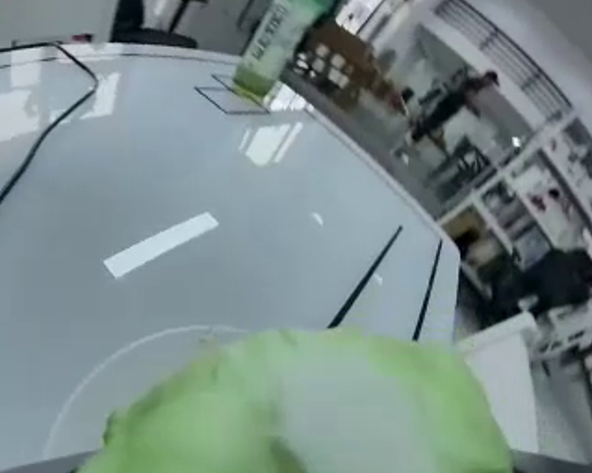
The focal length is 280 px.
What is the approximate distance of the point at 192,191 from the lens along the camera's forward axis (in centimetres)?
21.3

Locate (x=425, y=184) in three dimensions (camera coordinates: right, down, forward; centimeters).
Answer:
(153.8, -66.8, 330.8)

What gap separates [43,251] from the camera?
0.387 ft

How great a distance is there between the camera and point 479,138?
3.872 m

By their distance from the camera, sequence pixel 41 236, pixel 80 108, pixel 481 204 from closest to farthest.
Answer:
pixel 41 236
pixel 80 108
pixel 481 204

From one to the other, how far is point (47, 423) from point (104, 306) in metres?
0.061

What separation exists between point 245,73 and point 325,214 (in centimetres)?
26.9

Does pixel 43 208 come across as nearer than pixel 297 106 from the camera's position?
Yes

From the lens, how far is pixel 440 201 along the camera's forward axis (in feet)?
10.663

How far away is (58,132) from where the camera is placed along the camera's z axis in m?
0.183

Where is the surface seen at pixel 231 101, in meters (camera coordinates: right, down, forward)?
(-0.086, -0.191, 0.385)

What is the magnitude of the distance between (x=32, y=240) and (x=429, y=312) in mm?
349

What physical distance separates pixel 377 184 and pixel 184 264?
0.377 metres

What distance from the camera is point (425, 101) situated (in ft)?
11.520

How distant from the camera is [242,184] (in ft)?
0.842

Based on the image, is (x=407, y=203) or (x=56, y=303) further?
(x=407, y=203)

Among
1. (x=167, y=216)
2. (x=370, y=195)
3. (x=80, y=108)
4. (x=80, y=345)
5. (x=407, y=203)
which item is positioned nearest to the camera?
(x=80, y=345)

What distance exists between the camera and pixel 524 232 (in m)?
2.377

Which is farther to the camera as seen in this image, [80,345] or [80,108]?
[80,108]

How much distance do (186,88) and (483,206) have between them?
8.596 ft

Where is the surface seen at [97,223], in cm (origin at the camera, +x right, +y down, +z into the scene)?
(-11.7, -1.3, 14.8)

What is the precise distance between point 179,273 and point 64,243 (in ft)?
0.220

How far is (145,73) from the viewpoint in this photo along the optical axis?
328 mm
